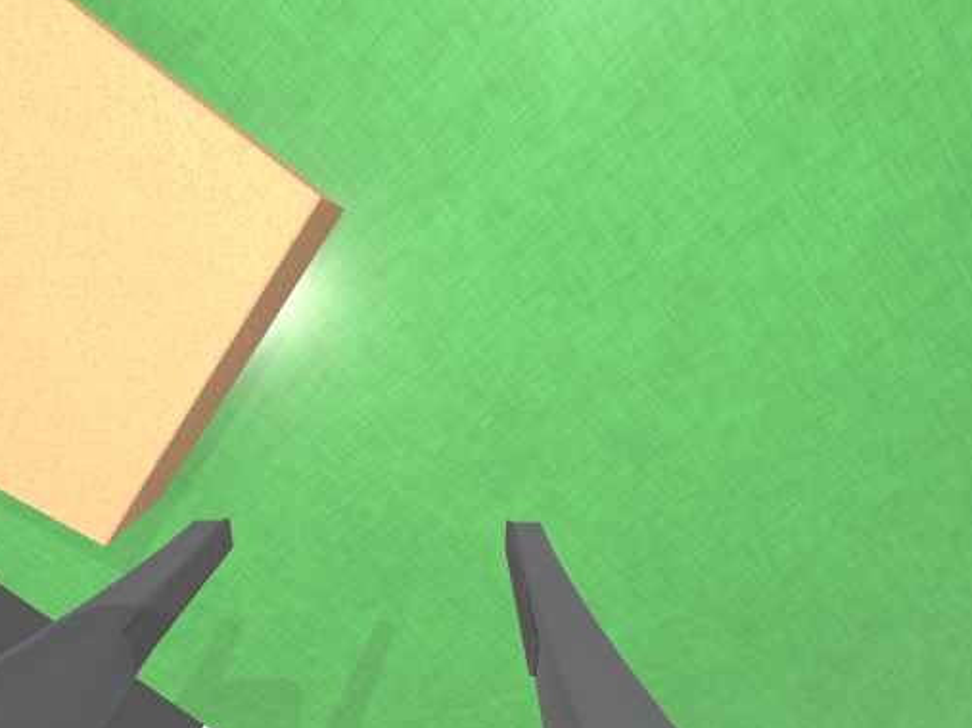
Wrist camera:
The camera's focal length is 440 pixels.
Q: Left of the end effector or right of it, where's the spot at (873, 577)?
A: right
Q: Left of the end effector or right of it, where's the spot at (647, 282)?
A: right
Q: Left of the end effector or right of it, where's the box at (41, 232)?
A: left
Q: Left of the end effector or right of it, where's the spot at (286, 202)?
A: left
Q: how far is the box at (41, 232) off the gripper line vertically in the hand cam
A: up 0.067 m
